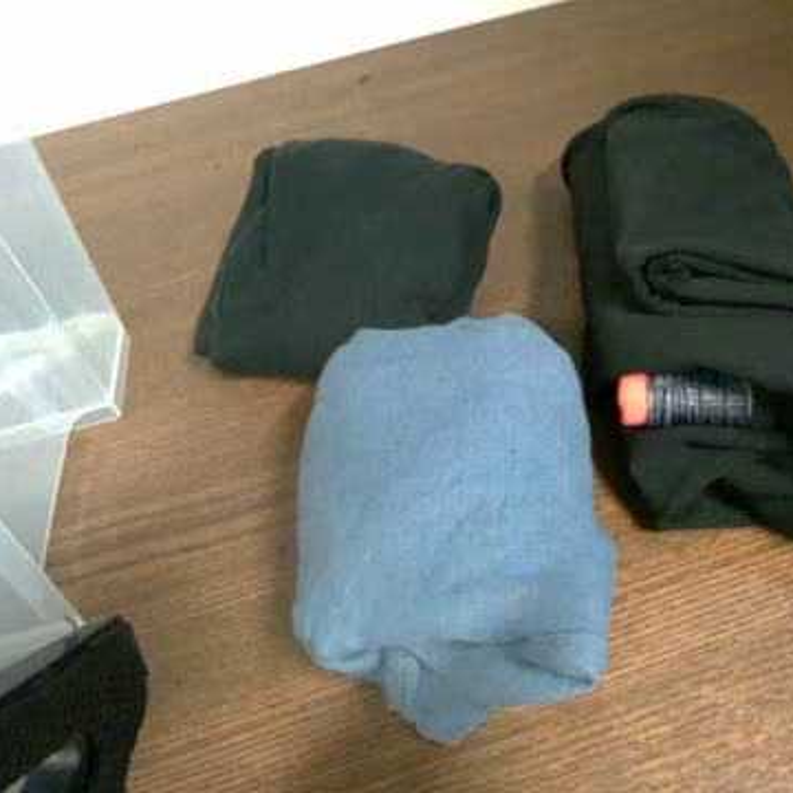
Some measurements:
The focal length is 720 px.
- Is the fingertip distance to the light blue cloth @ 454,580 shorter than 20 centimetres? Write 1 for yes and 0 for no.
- 1
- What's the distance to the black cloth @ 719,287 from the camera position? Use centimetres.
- The black cloth @ 719,287 sits about 25.9 centimetres away.
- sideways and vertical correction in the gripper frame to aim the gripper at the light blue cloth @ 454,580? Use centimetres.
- Move 0.7 centimetres left and 4.8 centimetres down.
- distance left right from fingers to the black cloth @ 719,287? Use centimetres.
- About 8.5 centimetres right, I think.
